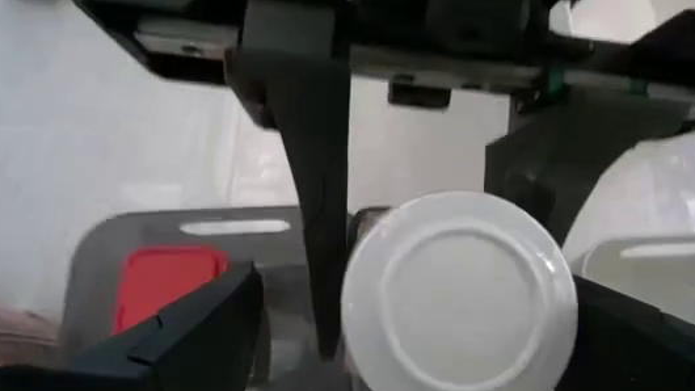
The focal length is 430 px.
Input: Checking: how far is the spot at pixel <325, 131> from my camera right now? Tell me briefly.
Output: Roughly 9.5cm.
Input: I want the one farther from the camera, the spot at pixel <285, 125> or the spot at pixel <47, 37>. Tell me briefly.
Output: The spot at pixel <47, 37> is further away.
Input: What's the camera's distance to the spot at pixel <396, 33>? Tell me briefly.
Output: About 9.6cm from the camera.
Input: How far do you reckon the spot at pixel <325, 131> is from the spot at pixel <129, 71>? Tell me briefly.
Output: About 26.2cm, straight-line.
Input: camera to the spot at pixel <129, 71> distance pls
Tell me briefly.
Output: Somewhere near 29.9cm.
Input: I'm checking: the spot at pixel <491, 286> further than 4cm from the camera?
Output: yep
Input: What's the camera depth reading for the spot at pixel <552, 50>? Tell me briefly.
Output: I'd say 10.0cm.
